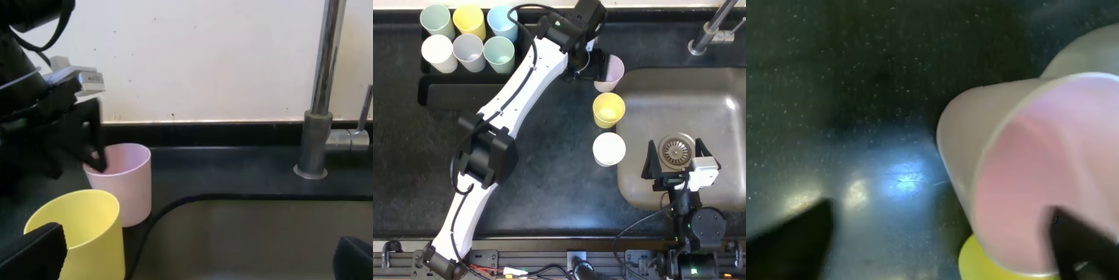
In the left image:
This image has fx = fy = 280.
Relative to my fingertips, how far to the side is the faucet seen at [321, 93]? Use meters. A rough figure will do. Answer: The side offset from the fingertips to the faucet seen at [321, 93] works out to 0.16 meters to the right.
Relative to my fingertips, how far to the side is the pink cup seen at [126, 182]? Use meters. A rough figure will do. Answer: The side offset from the fingertips to the pink cup seen at [126, 182] works out to 0.08 meters to the left.
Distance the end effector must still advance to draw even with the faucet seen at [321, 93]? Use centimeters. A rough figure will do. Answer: Only counting the approach direction, the faucet seen at [321, 93] is forward of the fingertip plane by 31 centimeters.
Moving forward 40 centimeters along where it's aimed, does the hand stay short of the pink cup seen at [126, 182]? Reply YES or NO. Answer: NO
